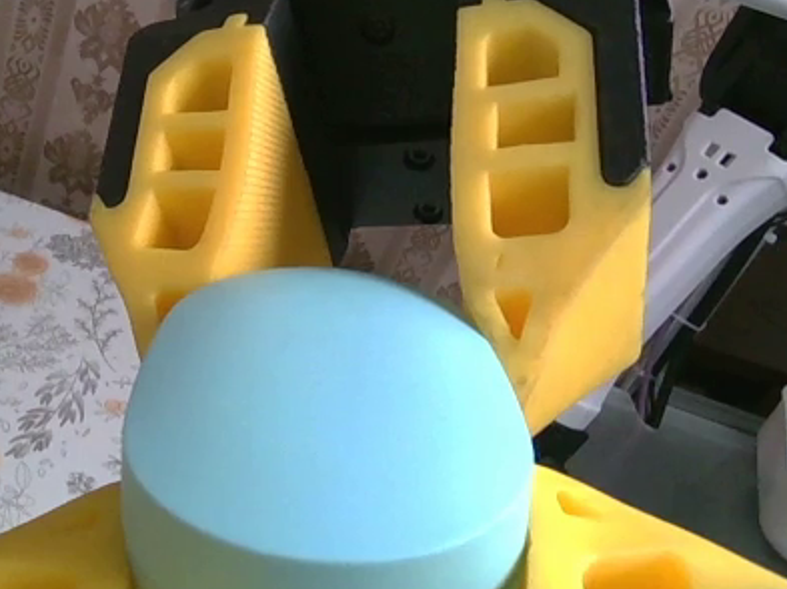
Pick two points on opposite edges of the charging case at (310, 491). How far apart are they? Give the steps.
Physical size ≈ 3.6 cm
Edge pixels: (123, 491), (529, 491)
Size in the image = 529 - 123 = 406 px
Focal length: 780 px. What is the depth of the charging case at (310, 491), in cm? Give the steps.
Distance = focal length × physical size / size in the image = 780 × 3.6 / 406 = 6.9 cm
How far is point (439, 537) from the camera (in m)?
0.061
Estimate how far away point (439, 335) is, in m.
0.082
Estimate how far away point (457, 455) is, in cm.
6.8
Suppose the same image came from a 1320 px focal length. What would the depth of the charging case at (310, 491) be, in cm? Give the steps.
Distance = focal length × physical size / size in the image = 1320 × 3.6 / 406 = 11.7 cm
